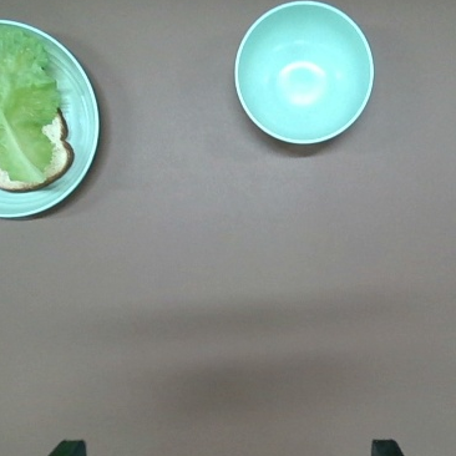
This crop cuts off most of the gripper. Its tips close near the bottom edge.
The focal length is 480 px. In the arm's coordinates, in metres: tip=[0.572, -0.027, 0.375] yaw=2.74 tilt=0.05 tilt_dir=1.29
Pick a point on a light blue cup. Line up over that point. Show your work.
Light blue cup: pixel (304, 57)
Spot straight below the gripper: (249, 275)
Offset right in the picture ≈ 0.064 m
Offset up in the picture ≈ 0.231 m
Picture right, in the arm's axes = (cos(yaw), sin(yaw)) = (cos(2.74), sin(2.74)) = (-0.920, 0.391)
Picture up, in the arm's axes = (-sin(yaw), cos(yaw)) = (-0.391, -0.920)
Move = offset right * picture right + offset up * picture up = 0.064 * (-0.920, 0.391) + 0.231 * (-0.391, -0.920) = (-0.149, -0.187) m
Target = tip + move = (0.572, -0.027) + (-0.149, -0.187) = (0.423, -0.214) m
Length of the move = sqrt((-0.149)^2 + (-0.187)^2) = 0.239 m
Lined up before the move (within 0.02 m)? 0.239 >= 0.02, so no
